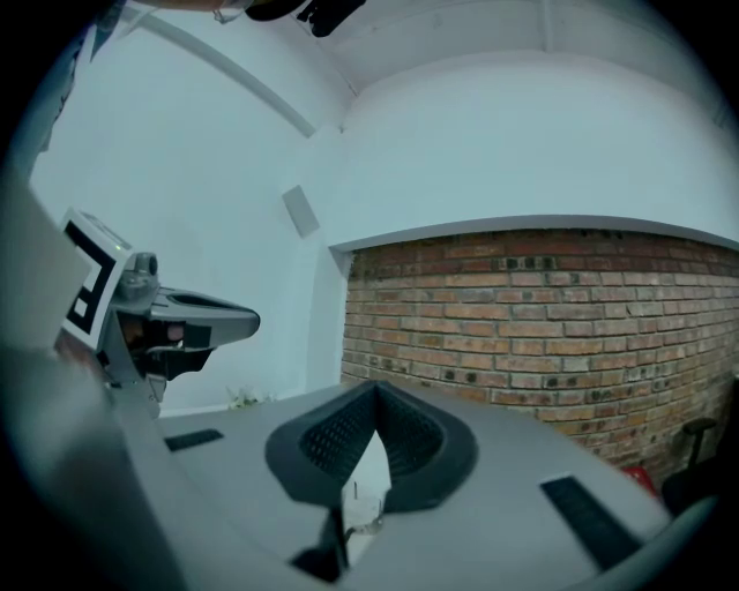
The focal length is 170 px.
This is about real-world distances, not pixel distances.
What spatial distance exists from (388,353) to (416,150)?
91.3cm

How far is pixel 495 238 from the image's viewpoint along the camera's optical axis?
587 mm

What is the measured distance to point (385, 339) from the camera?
0.737m

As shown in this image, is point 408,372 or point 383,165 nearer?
point 408,372

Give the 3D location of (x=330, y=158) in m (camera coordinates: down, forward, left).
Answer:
(-0.748, 0.814, 0.233)

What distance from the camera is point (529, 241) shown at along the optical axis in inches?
20.48

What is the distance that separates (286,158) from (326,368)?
43.35 inches

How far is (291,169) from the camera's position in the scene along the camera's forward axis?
769mm

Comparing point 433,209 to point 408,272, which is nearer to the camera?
point 433,209

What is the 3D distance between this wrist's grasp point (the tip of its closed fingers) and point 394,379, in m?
0.658

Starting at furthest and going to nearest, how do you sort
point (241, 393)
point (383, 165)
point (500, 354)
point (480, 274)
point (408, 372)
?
1. point (383, 165)
2. point (408, 372)
3. point (480, 274)
4. point (500, 354)
5. point (241, 393)

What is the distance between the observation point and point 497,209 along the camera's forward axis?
1.530ft

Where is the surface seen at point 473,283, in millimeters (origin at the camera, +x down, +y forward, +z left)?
(-39, 606, -380)

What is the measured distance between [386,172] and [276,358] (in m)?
0.993

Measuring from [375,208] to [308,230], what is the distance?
1.148 feet

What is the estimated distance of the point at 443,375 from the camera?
1.947 ft

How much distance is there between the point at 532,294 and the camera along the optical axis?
494 mm

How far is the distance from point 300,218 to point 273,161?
1.127ft

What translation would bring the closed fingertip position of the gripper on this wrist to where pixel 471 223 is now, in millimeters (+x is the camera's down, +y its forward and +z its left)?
(-295, 424, -345)

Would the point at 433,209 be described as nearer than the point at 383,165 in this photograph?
Yes

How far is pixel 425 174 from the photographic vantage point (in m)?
0.609

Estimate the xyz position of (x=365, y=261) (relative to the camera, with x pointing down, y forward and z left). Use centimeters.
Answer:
(-16.2, 86.6, 3.7)

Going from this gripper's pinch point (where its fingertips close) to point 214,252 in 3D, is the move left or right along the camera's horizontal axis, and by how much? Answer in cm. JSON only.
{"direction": "left", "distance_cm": 58.1}

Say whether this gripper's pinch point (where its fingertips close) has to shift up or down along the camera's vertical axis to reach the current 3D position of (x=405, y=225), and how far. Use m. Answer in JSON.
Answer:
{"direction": "up", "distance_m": 0.307}

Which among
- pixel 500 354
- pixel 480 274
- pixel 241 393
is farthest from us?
pixel 480 274

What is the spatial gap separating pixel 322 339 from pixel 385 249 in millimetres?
512

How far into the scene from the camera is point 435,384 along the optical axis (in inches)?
23.63
